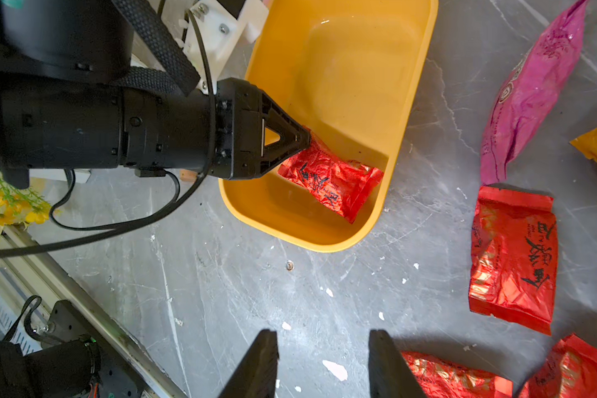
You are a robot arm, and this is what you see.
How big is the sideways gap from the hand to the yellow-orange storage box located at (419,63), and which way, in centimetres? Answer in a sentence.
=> Seen from the wrist camera, the yellow-orange storage box located at (419,63) is offset from the fingertips by 7.9 centimetres to the right.
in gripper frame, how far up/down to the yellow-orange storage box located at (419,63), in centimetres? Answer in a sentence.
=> The TCP, moving up or down in the gripper's own frame to center on the yellow-orange storage box located at (419,63), needs to go 6.9 centimetres up.
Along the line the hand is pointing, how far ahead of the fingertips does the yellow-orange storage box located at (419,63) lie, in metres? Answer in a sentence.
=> The along-axis distance from the fingertips to the yellow-orange storage box located at (419,63) works out to 0.175 metres.
